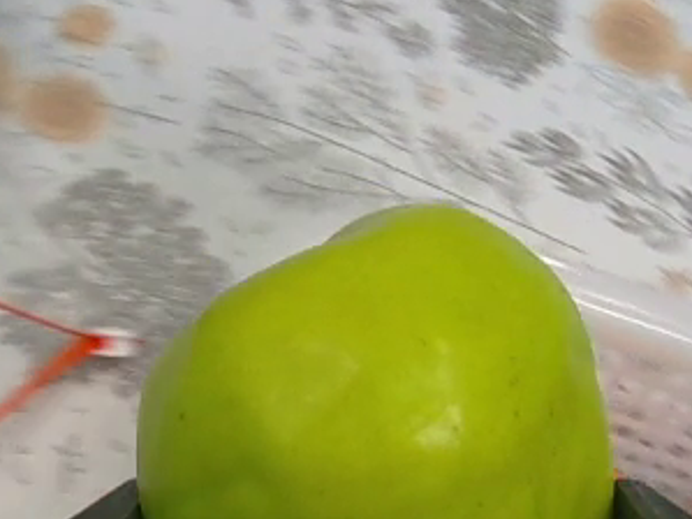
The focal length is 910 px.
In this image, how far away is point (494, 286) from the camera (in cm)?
12.2

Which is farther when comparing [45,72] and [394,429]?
[45,72]

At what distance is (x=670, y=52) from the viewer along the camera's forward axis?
1.382ft

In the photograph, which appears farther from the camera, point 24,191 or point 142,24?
point 142,24

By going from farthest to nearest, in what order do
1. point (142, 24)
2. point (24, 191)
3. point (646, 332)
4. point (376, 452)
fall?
1. point (142, 24)
2. point (24, 191)
3. point (646, 332)
4. point (376, 452)

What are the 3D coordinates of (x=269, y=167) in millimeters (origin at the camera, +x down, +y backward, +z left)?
(-36, -380, 30)

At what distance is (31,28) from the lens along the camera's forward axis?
0.391 metres

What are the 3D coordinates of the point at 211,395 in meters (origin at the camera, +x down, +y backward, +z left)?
(0.017, -0.116, 0.017)

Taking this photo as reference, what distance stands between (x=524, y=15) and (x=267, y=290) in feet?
1.080

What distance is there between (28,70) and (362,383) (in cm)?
31.5

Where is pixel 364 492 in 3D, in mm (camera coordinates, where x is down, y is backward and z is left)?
(28, -108, -2)

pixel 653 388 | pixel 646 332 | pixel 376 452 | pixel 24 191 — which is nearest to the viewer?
pixel 376 452

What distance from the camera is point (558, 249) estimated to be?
0.381m

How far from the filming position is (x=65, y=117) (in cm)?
37.8

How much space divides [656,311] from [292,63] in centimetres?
20.2

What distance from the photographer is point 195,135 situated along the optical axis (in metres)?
0.381

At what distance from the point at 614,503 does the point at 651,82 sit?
0.315m

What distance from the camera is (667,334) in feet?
0.853

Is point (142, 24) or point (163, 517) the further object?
point (142, 24)

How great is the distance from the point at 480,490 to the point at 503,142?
0.300 meters

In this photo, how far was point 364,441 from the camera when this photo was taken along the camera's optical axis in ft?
0.355

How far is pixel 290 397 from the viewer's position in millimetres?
111
